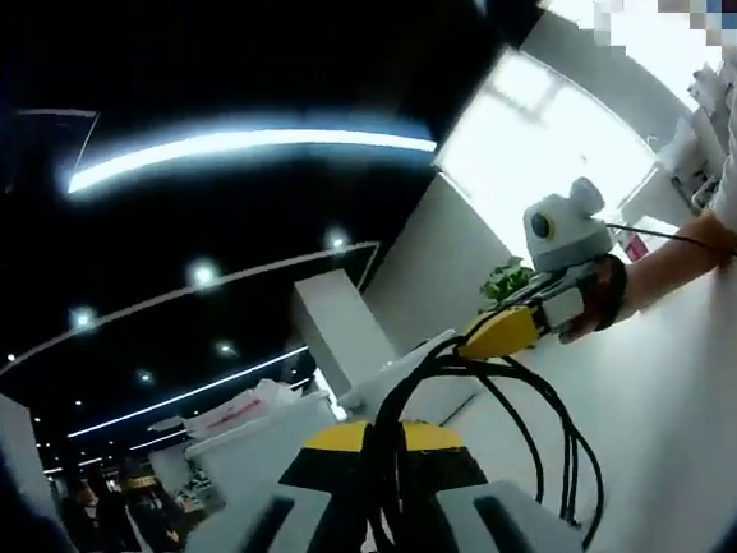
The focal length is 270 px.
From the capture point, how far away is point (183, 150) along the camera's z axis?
49.14 inches

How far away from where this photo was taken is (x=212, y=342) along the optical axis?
3.682m

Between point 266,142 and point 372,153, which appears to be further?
point 372,153

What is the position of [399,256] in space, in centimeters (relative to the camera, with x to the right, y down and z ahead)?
(44.9, -30.2, 394.5)

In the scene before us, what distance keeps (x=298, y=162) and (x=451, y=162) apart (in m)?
1.720

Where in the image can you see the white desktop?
(709, 414)

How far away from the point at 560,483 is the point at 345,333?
9.892 ft

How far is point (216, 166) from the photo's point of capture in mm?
1889

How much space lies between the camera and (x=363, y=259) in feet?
13.891

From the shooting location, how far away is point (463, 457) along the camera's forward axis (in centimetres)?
6.5

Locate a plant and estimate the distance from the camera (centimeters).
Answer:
[509,280], 96.0 centimeters

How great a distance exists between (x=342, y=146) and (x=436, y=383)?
236.0 centimetres

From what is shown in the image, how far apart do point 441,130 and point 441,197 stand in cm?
82.8

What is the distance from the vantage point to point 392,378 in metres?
0.697

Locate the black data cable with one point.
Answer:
(562,410)

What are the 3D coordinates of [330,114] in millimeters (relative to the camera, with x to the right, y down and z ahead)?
(-355, -1423, 2042)

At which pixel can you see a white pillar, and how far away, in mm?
(339, 325), 3137 mm

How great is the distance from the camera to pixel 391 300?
14.254ft

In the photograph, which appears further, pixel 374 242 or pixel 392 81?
pixel 374 242

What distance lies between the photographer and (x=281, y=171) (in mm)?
2317

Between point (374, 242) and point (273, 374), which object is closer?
point (374, 242)
